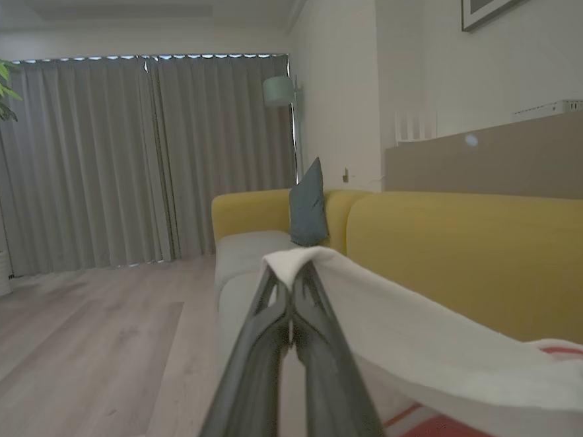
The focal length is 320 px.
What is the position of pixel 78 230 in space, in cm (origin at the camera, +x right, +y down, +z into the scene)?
(-221.1, 12.7, 327.8)

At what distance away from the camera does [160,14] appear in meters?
3.098

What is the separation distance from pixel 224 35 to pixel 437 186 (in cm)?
301.4

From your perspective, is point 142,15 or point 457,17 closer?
point 457,17

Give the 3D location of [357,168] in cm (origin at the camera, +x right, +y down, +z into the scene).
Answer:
(42.6, -32.3, 210.7)

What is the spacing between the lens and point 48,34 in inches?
120.43

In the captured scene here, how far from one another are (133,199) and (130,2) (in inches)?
70.59

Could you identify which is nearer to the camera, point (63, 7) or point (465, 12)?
point (465, 12)

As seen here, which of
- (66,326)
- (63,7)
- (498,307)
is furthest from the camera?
(63,7)

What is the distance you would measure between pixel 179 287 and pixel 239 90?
7.205 ft

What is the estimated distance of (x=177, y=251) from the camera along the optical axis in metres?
3.500

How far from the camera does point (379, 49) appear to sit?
1729 mm

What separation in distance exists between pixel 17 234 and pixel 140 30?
240.4 cm

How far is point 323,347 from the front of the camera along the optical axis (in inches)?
2.73

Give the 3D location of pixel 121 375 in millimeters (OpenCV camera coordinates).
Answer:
(-727, 676, 1320)

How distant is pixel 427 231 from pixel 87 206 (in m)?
3.422

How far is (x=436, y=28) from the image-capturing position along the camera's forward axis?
1.672 metres

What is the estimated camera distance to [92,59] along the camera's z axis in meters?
3.187

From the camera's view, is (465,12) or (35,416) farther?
(465,12)

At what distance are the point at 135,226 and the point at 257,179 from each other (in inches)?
55.18

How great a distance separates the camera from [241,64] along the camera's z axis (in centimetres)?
351.5

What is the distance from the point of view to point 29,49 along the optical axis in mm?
3034

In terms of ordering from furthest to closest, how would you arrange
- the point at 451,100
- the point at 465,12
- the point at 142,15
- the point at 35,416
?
the point at 142,15 → the point at 451,100 → the point at 465,12 → the point at 35,416
